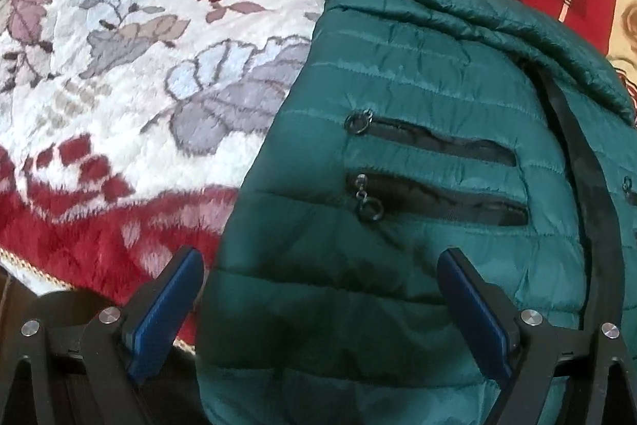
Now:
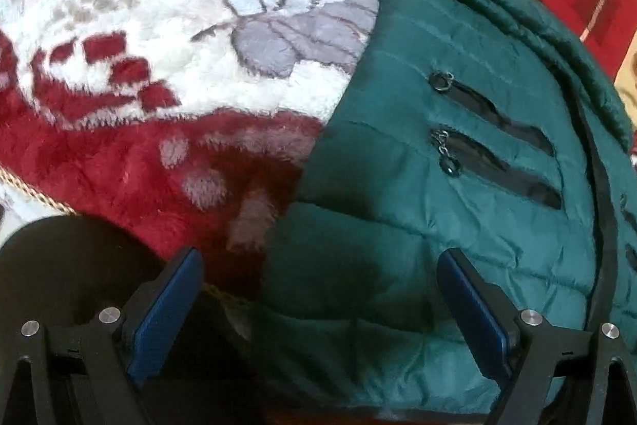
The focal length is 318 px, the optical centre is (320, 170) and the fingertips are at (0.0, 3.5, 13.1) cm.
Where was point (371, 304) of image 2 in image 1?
[295, 355]
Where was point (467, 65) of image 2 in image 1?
[397, 93]
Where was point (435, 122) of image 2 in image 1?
[351, 168]
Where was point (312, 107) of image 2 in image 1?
[234, 178]
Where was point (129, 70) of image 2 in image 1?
[94, 168]
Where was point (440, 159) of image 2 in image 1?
[357, 207]
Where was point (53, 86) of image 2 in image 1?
[40, 188]
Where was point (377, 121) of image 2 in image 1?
[281, 184]
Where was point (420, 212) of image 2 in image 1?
[334, 266]
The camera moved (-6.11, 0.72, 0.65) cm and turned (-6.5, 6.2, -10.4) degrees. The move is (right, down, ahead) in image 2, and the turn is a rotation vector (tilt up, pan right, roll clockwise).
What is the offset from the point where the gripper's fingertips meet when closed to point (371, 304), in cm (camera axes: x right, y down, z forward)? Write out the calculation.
Same point in image 1: (295, 355)
Lens distortion: too large to triangulate
Estimated depth ≈ 12.2 cm
Right of the camera ≈ 2.1 cm
Down from the camera ≈ 5.5 cm
From the fingertips = (right, down, depth) - fingertips = (2.1, 5.5, 12.2) - (0.0, 3.5, 13.1) = (2.1, 2.0, -0.9) cm
Between the fingers? maybe
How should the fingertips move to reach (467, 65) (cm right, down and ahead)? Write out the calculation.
Same point in image 1: (397, 93)
Lens distortion: too large to triangulate
Estimated depth ≈ 19.3 cm
Right of the camera ≈ 10.2 cm
Down from the camera ≈ -7.2 cm
From the fingertips = (right, down, depth) - fingertips = (10.2, -7.2, 19.3) - (0.0, 3.5, 13.1) = (10.2, -10.7, 6.2) cm
Between the fingers? no
